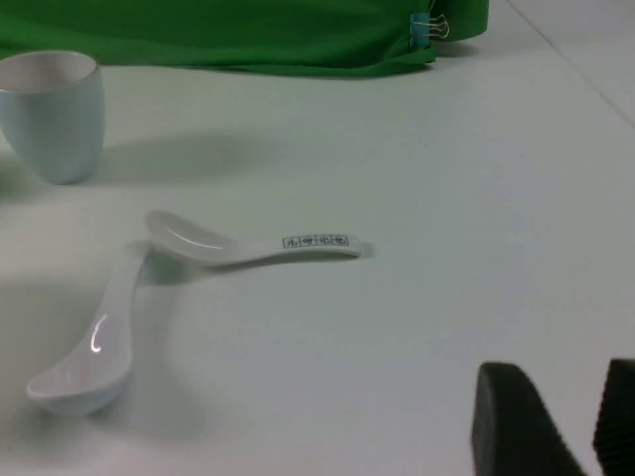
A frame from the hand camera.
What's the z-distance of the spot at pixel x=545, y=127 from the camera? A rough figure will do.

52 centimeters

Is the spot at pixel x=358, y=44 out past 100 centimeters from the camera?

No

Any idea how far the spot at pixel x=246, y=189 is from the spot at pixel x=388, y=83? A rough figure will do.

24 centimeters

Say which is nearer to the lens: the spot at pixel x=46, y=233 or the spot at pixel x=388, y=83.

The spot at pixel x=46, y=233

